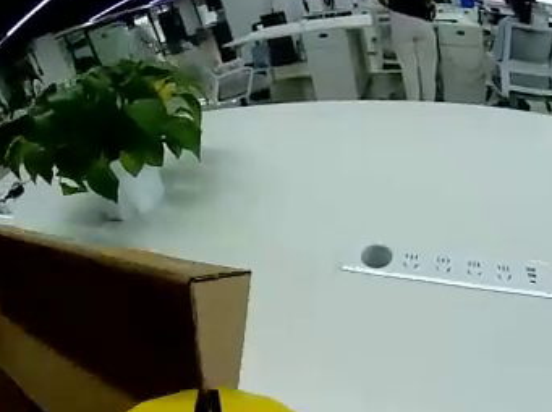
**which one closer to camera, the spot at (212, 353) or the spot at (352, 184)?**
spot at (212, 353)

**Tell me which of the spot at (295, 55) and the spot at (345, 393) is more distant from the lens.**
spot at (295, 55)

**how far away is the spot at (185, 199) from the camera in this shot
Measure in centimeters. Leave out the unit.**
62.5

